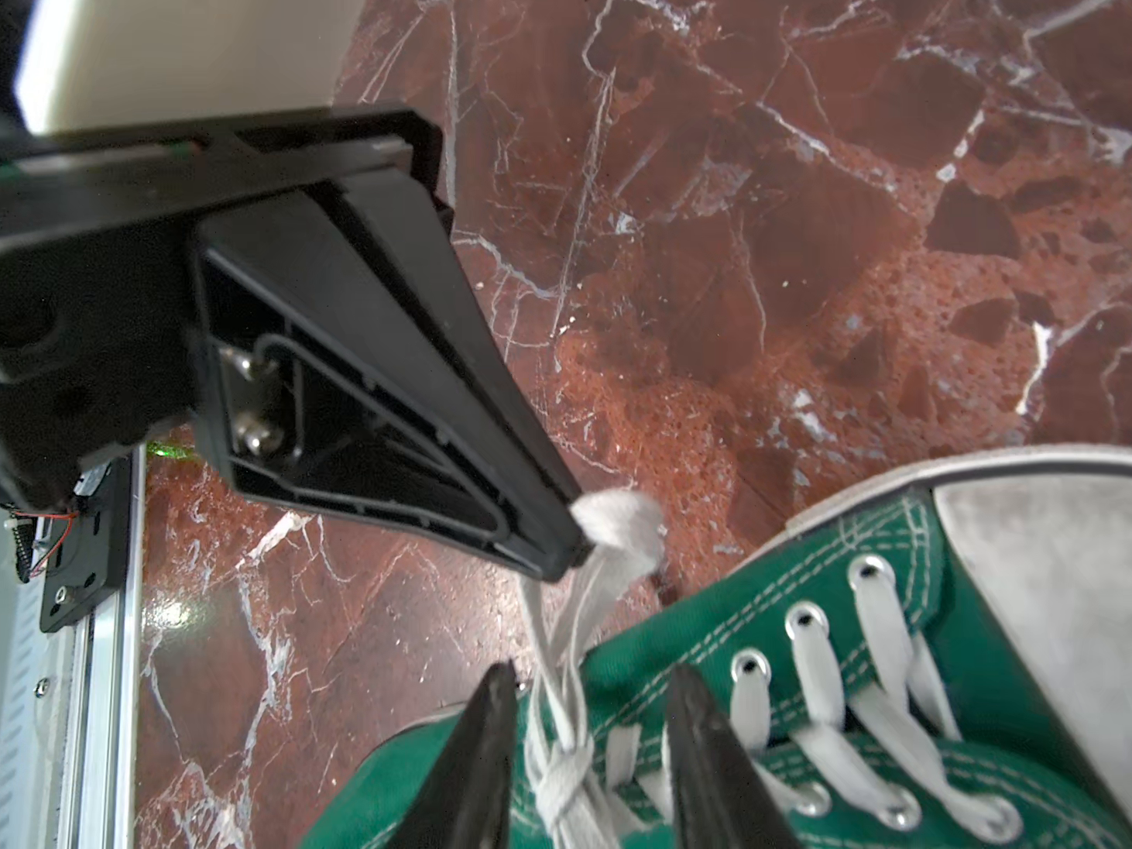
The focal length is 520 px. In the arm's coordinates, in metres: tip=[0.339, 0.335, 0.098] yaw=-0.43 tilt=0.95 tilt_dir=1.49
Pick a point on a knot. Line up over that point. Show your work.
Knot: pixel (567, 772)
Where the gripper would land: (698, 660)
Gap right in the picture ≈ -0.015 m
Gap up in the picture ≈ -0.018 m
Picture right, in the arm's axes = (cos(yaw), sin(yaw)) = (cos(-0.43), sin(-0.43)) = (0.909, -0.417)
Picture up, in the arm's axes = (-sin(yaw), cos(yaw)) = (0.417, 0.909)
Move = gap right × picture right + gap up × picture up = -0.015 × (0.909, -0.417) + (-0.018) × (0.417, 0.909) = (-0.021, -0.010) m
Target = tip + move = (0.339, 0.335) + (-0.021, -0.010) = (0.318, 0.325) m
Length of the move = √((-0.021)² + (-0.010)²) = 0.023 m
Lined up to begin with (within 0.02 m)? 0.023 ≥ 0.02, so no
